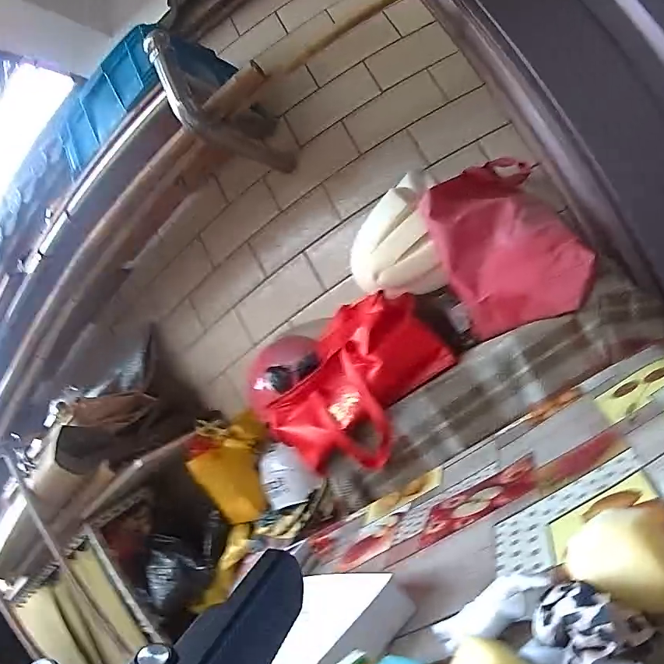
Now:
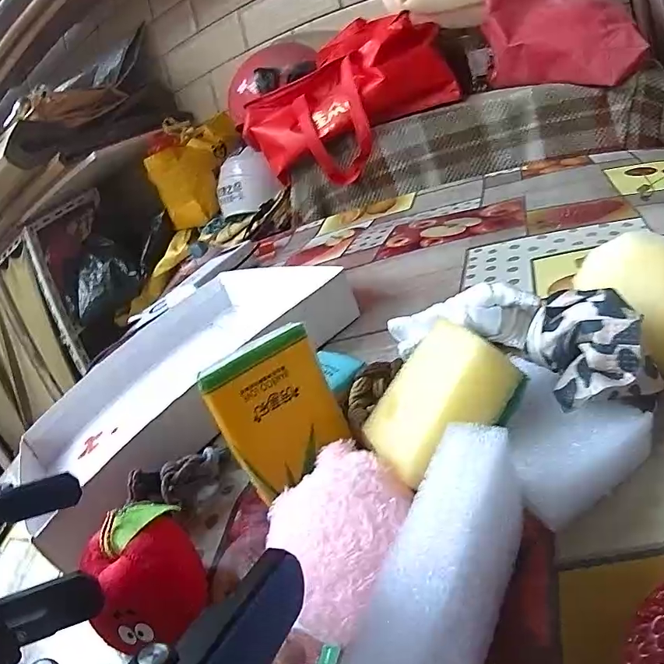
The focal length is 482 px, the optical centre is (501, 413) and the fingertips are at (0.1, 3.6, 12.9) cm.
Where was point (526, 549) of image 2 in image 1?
out of view
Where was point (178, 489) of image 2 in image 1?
out of view
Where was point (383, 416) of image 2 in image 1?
out of view
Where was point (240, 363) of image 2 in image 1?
out of view
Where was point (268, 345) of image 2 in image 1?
out of view
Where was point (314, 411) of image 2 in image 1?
out of view
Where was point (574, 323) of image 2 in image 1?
[560, 617]
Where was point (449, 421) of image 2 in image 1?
out of view
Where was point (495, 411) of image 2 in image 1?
out of view
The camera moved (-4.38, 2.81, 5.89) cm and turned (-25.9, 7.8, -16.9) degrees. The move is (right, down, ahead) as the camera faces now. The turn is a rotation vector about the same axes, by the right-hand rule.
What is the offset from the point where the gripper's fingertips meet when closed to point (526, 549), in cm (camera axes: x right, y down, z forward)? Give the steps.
Same point in image 1: out of view, so can't triangulate
Depth by eye: about 16.7 cm
Right of the camera = (x - centre x) * depth / focal length = (526 - 501) * 16.7 / 482 = 0.9 cm
Down from the camera = (y - centre y) * depth / focal length = (549 - 413) * 16.7 / 482 = 4.7 cm
From the fingertips = (right, down, depth) - fingertips = (0.9, 4.7, 16.7) - (0.1, 3.6, 12.9) = (0.8, 1.1, 3.8) cm
Between the fingers? no
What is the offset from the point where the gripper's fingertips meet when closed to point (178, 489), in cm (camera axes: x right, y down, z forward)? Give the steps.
Same point in image 1: out of view, so can't triangulate
Depth by eye: about 22.4 cm
Right of the camera: about -18.2 cm
Down from the camera: about 4.2 cm
From the fingertips = (right, down, depth) - fingertips = (-18.2, 4.2, 22.4) - (0.1, 3.6, 12.9) = (-18.3, 0.6, 9.5) cm
Between the fingers? no
